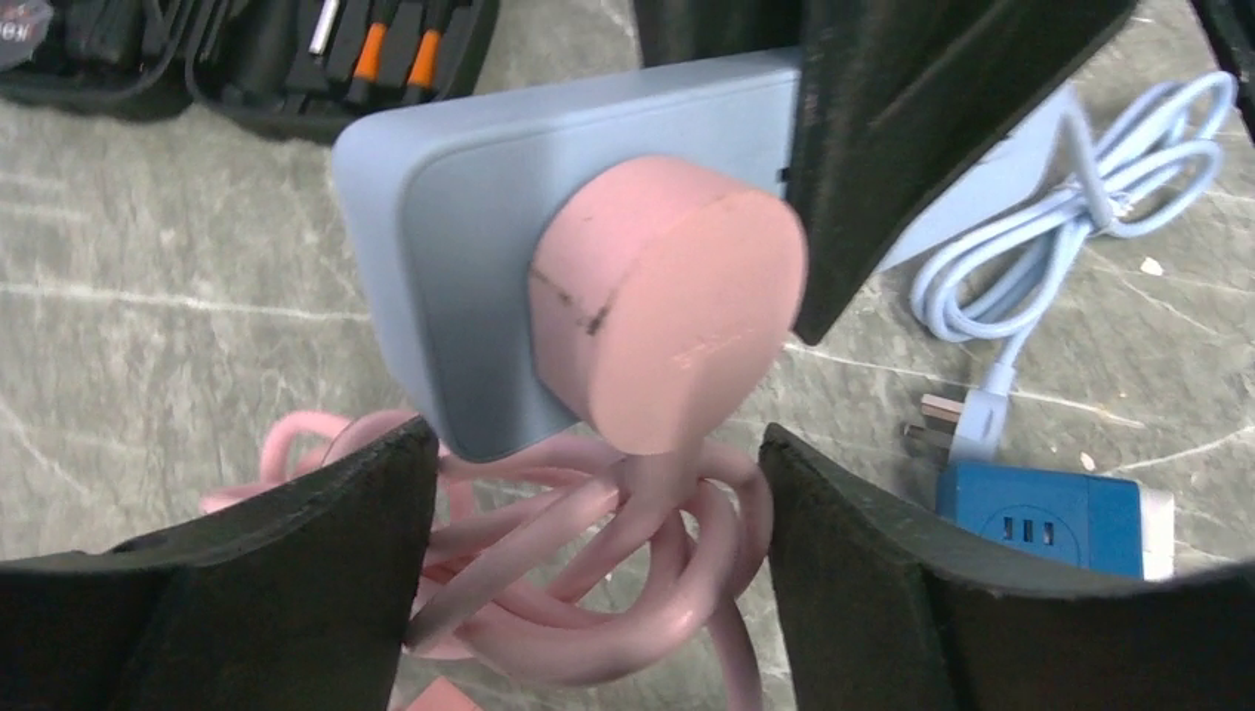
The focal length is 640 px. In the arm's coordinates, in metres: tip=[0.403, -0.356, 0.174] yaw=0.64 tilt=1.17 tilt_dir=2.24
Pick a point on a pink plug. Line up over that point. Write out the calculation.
Pink plug: pixel (668, 265)
Spot straight below the gripper: (599, 434)
Offset right in the image ≈ 0.017 m
Offset up in the image ≈ 0.005 m
Image right, in the arm's axes = (cos(yaw), sin(yaw)) = (cos(0.64), sin(0.64)) = (0.802, 0.597)
Image up, in the arm's axes = (-sin(yaw), cos(yaw)) = (-0.597, 0.802)
Move = offset right · image right + offset up · image up = 0.017 · (0.802, 0.597) + 0.005 · (-0.597, 0.802) = (0.011, 0.014) m
New position = tip + move = (0.403, -0.356) + (0.011, 0.014) = (0.414, -0.342) m
Length of the move = √(0.011² + 0.014²) = 0.018 m
Lined up before moving (within 0.02 m)? 0.018 < 0.02, so yes
